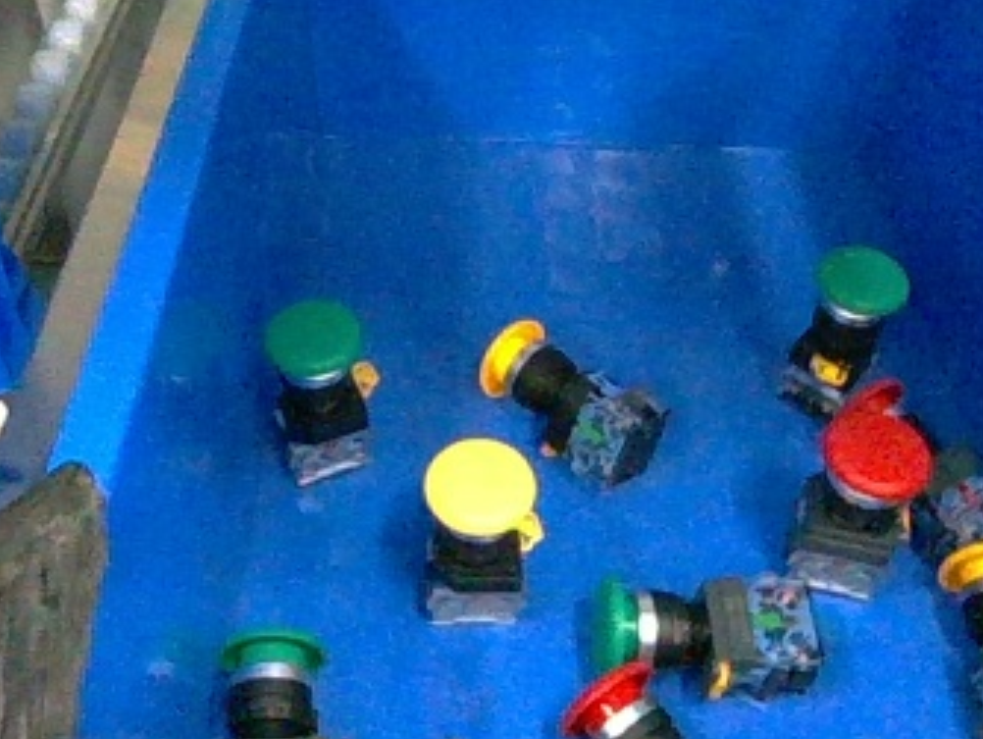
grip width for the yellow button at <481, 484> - 4.0 cm.
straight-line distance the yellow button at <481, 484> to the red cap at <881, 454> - 14.8 cm.
